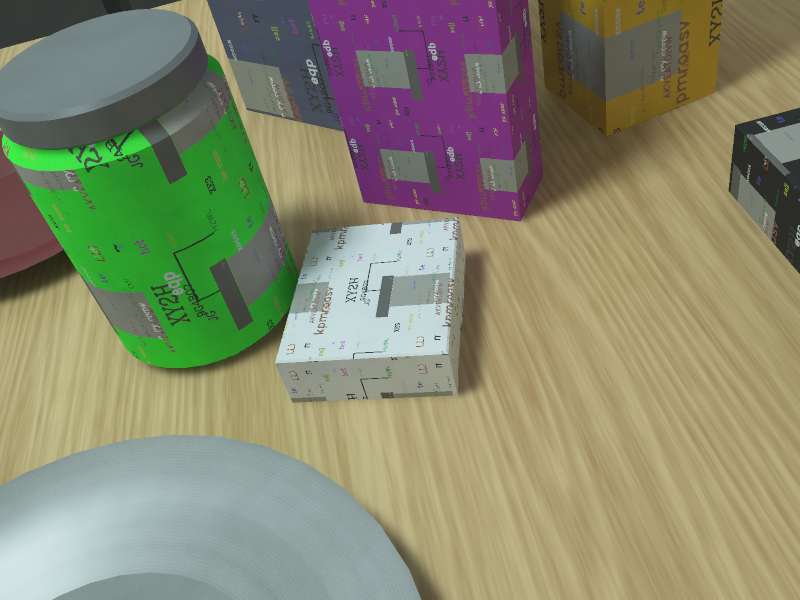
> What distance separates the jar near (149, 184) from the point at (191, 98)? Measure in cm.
3.5 cm.
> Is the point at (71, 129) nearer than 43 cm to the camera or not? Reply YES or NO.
YES.
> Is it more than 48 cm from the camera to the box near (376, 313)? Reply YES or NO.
NO.
